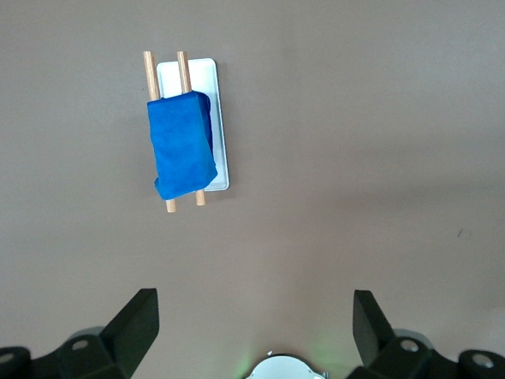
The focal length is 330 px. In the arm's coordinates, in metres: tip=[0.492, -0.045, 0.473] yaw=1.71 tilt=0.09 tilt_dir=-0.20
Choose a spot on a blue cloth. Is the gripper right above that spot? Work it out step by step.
Blue cloth: pixel (180, 119)
Going straight down, the gripper lands at: (279, 173)
Gap right in the picture: about -0.145 m
Gap up in the picture: about 0.102 m
Picture right, in the arm's axes = (cos(yaw), sin(yaw)) = (cos(1.71), sin(1.71)) = (-0.139, 0.990)
Picture up, in the arm's axes = (-sin(yaw), cos(yaw)) = (-0.990, -0.139)
Move = gap right * picture right + gap up * picture up = -0.145 * (-0.139, 0.990) + 0.102 * (-0.990, -0.139) = (-0.081, -0.158) m
New position = tip + move = (0.492, -0.045) + (-0.081, -0.158) = (0.411, -0.203) m
Distance to move = sqrt((-0.081)^2 + (-0.158)^2) = 0.178 m
Lined up (within 0.02 m)? 0.178 >= 0.02, so no
